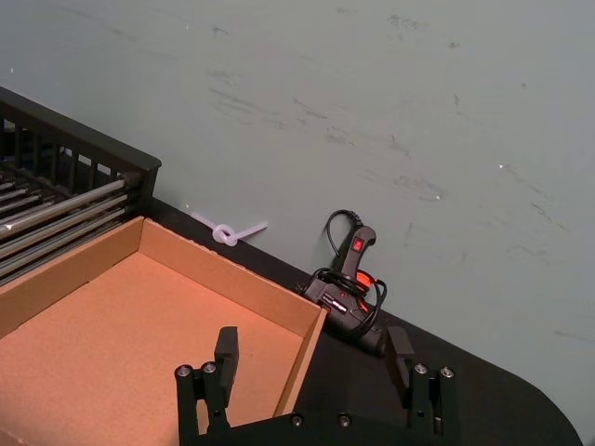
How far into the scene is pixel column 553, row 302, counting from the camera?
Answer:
36.9 cm from the camera.
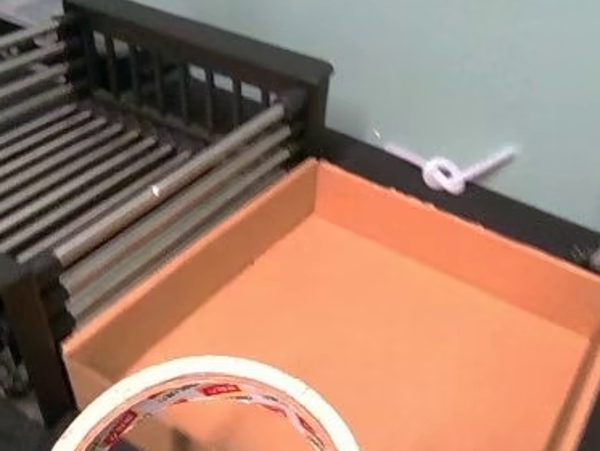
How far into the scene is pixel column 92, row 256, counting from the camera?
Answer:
27.9 cm from the camera.
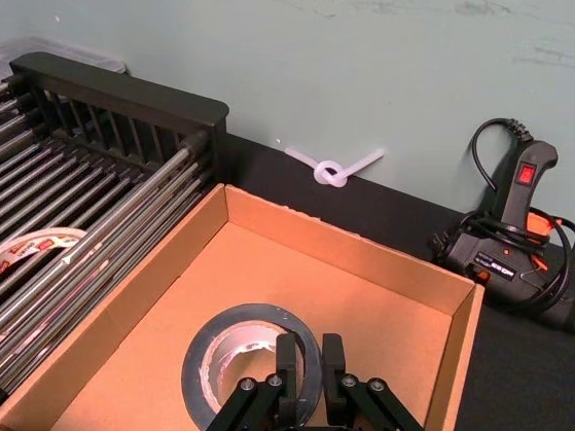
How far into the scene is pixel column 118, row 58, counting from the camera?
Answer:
45.2 cm from the camera.
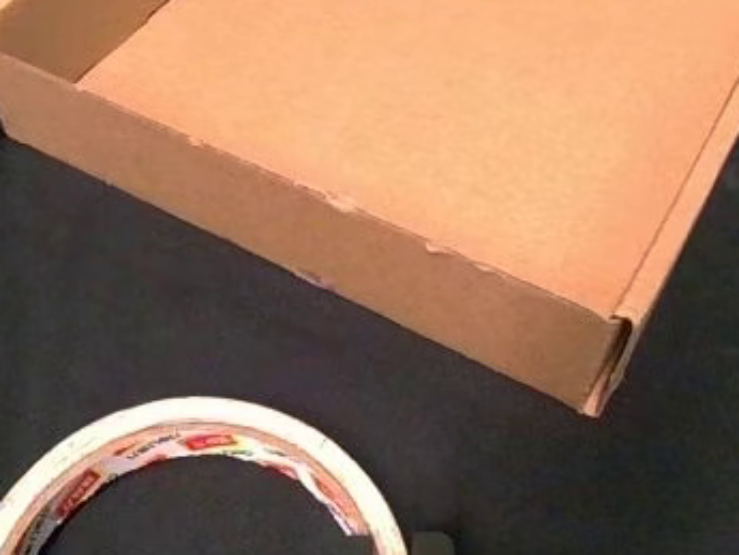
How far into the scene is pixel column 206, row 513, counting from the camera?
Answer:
18.9 cm from the camera.
